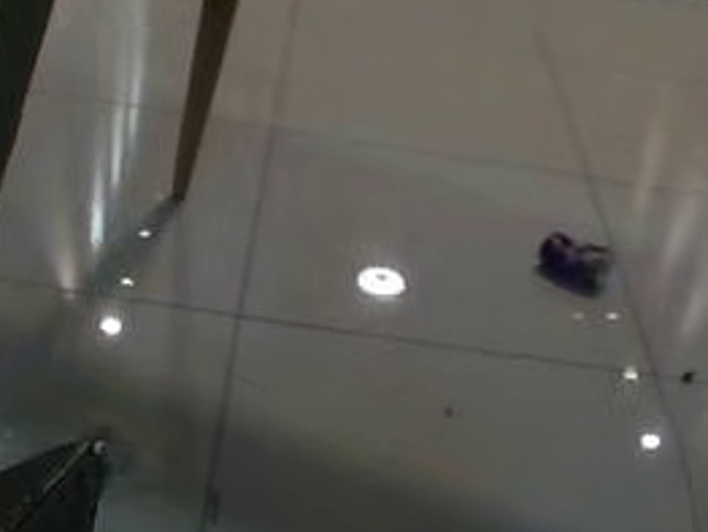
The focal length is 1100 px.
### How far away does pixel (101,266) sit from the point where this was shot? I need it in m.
~1.33 m.

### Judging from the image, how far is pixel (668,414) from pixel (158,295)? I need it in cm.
~61 cm.

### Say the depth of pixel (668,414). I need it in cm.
~126 cm.

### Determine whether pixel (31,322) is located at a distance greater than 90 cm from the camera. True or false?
True.

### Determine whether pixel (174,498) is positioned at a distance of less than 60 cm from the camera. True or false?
False.

